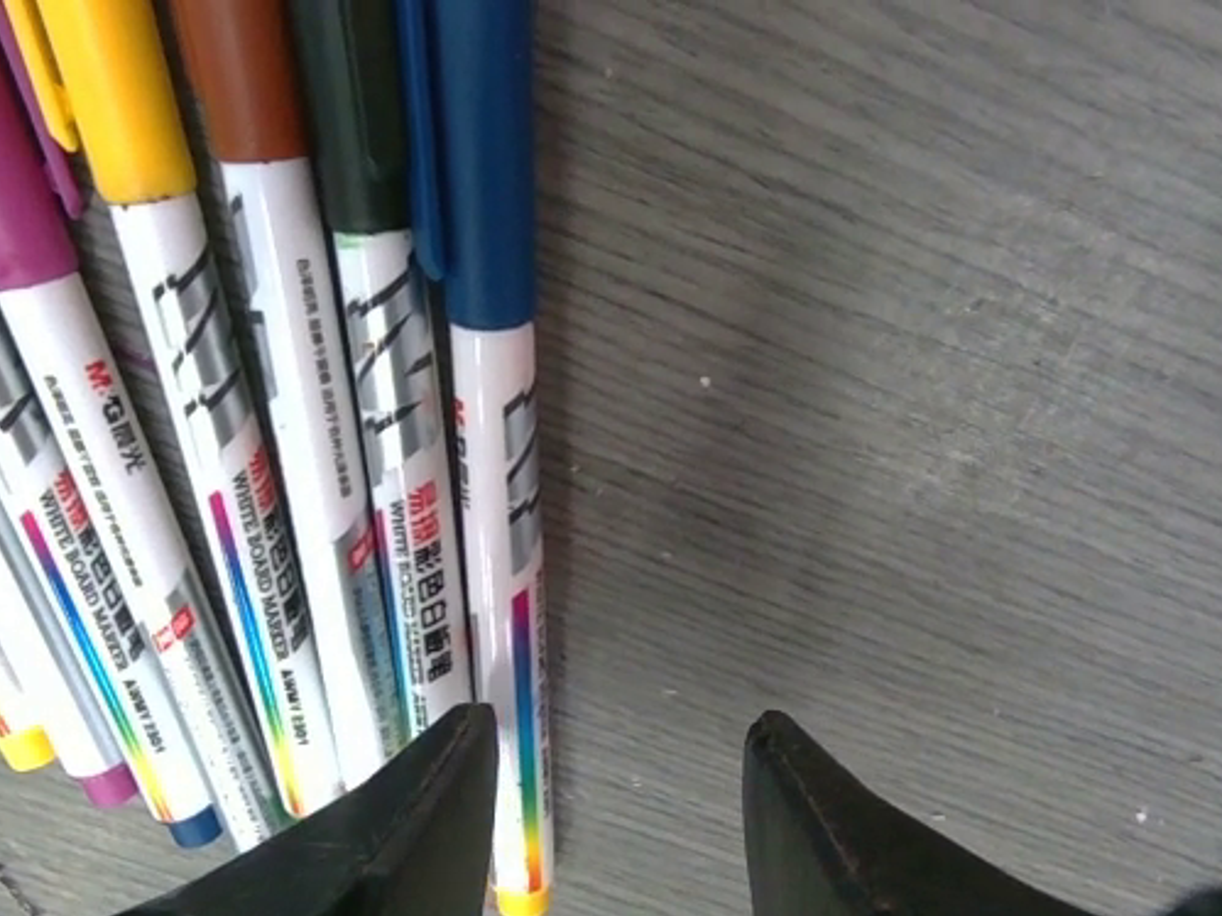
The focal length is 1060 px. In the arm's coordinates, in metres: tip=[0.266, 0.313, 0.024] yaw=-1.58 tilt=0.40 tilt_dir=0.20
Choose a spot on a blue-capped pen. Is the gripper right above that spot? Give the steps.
Blue-capped pen: at (454, 133)
Going straight down, the gripper lands at: (620, 681)
Offset right in the picture ≈ -0.015 m
Offset up in the picture ≈ 0.078 m
Picture right, in the arm's axes = (cos(yaw), sin(yaw)) = (cos(-1.58), sin(-1.58)) = (-0.009, -1.000)
Picture up, in the arm's axes = (-sin(yaw), cos(yaw)) = (1.000, -0.009)
Move = offset right * picture right + offset up * picture up = -0.015 * (-0.009, -1.000) + 0.078 * (1.000, -0.009) = (0.078, 0.014) m
Goal = tip + move = (0.266, 0.313) + (0.078, 0.014) = (0.344, 0.327) m
Length of the move = sqrt(0.078^2 + 0.014^2) = 0.079 m
Lined up (within 0.02 m)? 0.079 >= 0.02, so no
